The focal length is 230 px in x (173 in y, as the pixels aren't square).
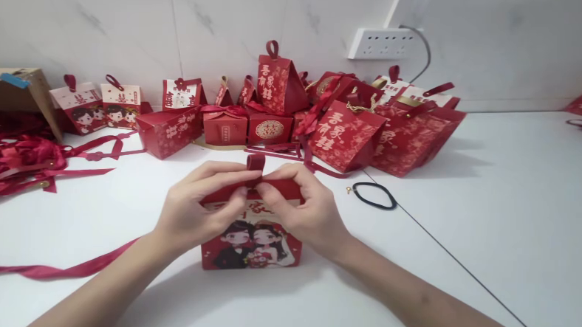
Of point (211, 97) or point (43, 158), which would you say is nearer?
point (43, 158)

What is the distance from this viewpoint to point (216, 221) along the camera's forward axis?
7.95 inches

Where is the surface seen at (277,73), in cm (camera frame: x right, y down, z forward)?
(-2.4, -23.6, 44.5)

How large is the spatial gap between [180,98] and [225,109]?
140 millimetres

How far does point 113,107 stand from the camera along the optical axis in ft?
1.52

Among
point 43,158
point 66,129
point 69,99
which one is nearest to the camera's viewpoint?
point 43,158

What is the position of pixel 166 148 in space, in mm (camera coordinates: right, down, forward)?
(-244, -36, 418)

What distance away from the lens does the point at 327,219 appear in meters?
0.23

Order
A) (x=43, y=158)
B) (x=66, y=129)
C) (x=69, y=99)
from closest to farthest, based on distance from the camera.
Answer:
(x=43, y=158), (x=69, y=99), (x=66, y=129)

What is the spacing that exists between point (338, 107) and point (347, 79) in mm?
73

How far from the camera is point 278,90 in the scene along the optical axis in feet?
1.53

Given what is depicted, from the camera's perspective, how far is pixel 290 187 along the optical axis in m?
0.24

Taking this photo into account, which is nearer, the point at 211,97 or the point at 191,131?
the point at 191,131

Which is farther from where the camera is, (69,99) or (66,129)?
(66,129)

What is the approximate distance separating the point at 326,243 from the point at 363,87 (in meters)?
0.38

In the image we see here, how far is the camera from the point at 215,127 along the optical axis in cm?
45.3

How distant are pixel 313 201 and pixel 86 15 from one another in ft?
2.08

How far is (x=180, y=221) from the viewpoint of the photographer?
190 millimetres

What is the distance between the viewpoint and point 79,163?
1.211 ft

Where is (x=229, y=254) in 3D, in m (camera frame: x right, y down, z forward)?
(-0.070, 0.132, 0.270)

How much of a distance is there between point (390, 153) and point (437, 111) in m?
0.13

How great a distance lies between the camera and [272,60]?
435 millimetres

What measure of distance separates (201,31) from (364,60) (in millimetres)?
417
